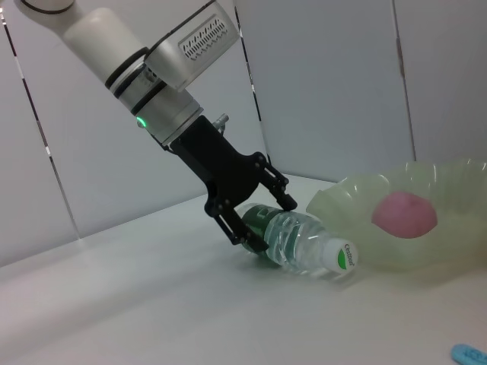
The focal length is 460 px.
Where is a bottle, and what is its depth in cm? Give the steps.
Location: (304, 243)
Endpoints: (256, 233), (358, 256)
Apparent span = sqrt((358 - 256)^2 + (256 - 233)^2) = 105 px
Real span: about 11.3 cm
Depth = focal length * real span / apparent span = 460 * 11.3 / 105 = 49.5 cm
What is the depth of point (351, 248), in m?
0.44
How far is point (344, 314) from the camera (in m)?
0.40
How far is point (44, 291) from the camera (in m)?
0.61
